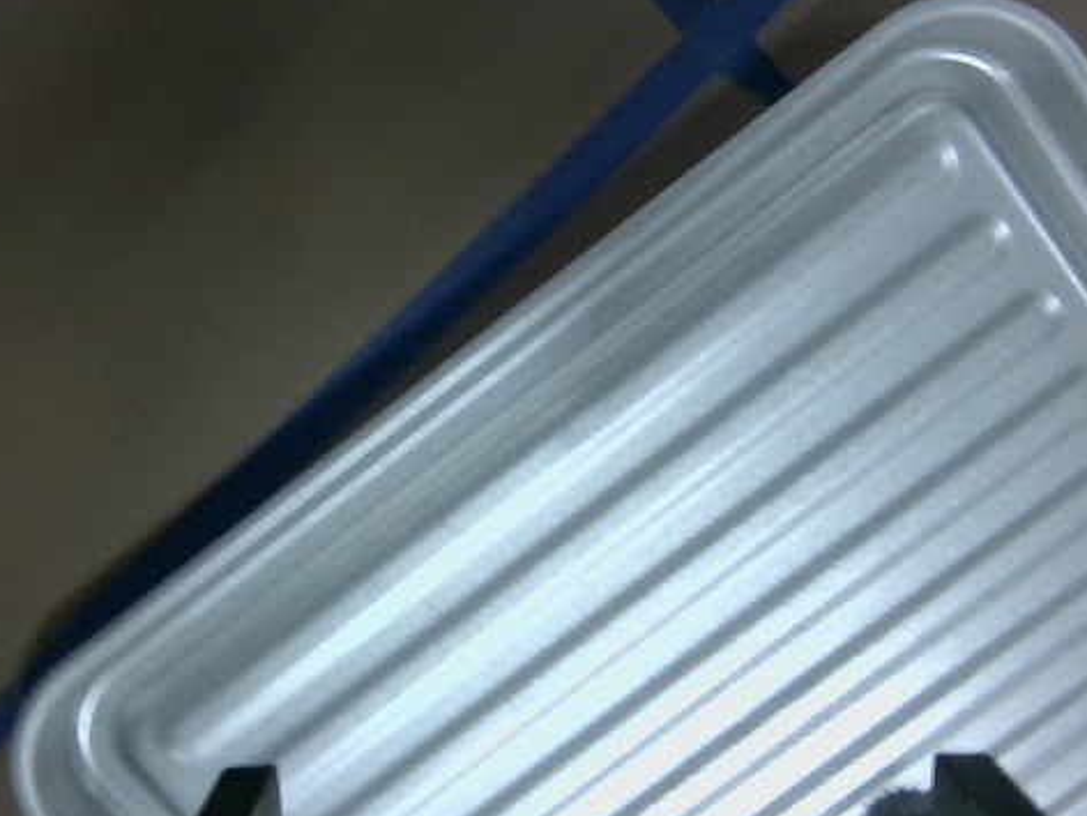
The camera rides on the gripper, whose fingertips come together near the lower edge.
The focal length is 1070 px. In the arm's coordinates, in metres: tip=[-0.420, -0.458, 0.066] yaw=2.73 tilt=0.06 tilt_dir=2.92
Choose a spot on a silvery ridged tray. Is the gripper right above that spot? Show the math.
Silvery ridged tray: pixel (703, 538)
Where the gripper would land: (556, 634)
Gap right in the picture ≈ 0.032 m
Gap up in the picture ≈ 0.021 m
Picture right, in the arm's axes = (cos(yaw), sin(yaw)) = (cos(2.73), sin(2.73)) = (-0.916, 0.400)
Picture up, in the arm's axes = (-sin(yaw), cos(yaw)) = (-0.400, -0.916)
Move = gap right · picture right + gap up · picture up = 0.032 · (-0.916, 0.400) + 0.021 · (-0.400, -0.916) = (-0.038, -0.006) m
Target = tip + move = (-0.420, -0.458) + (-0.038, -0.006) = (-0.458, -0.464) m
Distance to move = √((-0.038)² + (-0.006)²) = 0.038 m
Lined up (within 0.02 m)? 0.038 ≥ 0.02, so no
